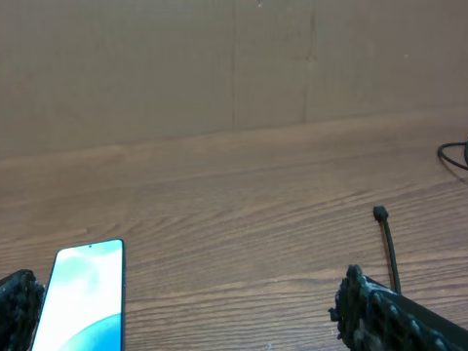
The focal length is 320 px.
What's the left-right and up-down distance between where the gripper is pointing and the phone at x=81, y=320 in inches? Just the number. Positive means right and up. -3.9, -6.4
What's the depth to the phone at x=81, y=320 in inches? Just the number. 10.9
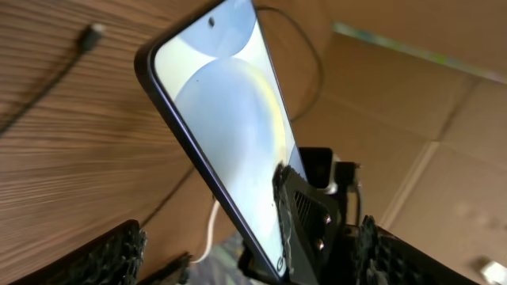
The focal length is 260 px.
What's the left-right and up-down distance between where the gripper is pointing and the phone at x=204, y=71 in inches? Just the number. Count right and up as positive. -0.8, +2.0
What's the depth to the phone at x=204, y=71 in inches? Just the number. 4.3
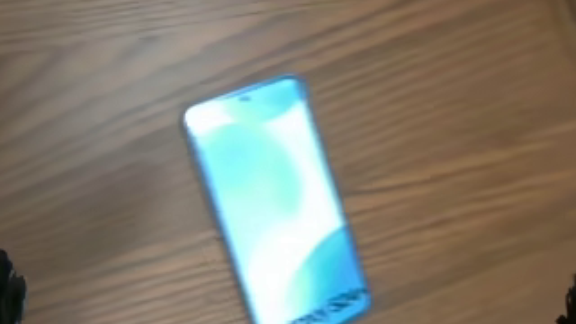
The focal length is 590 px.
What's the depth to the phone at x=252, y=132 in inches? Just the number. 13.8
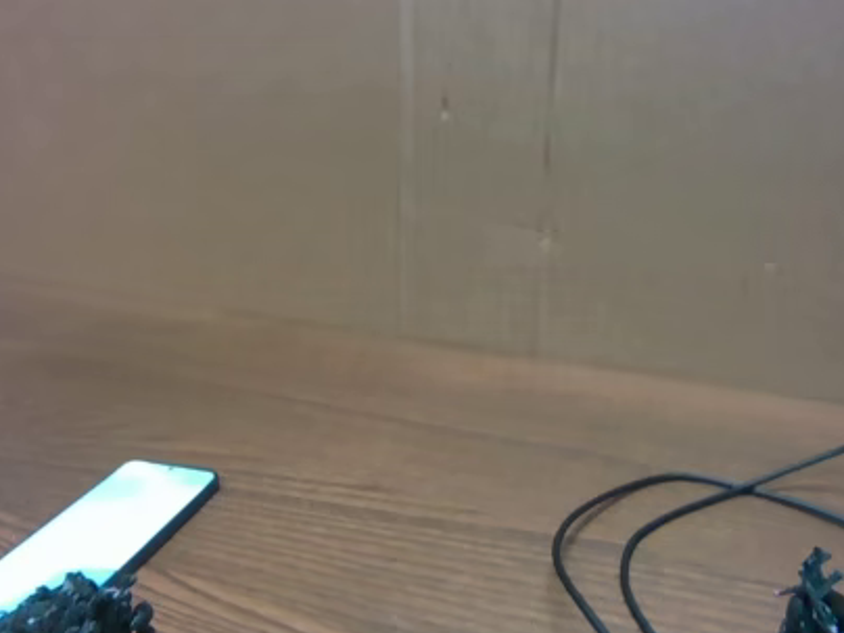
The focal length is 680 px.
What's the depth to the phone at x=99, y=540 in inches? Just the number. 15.6
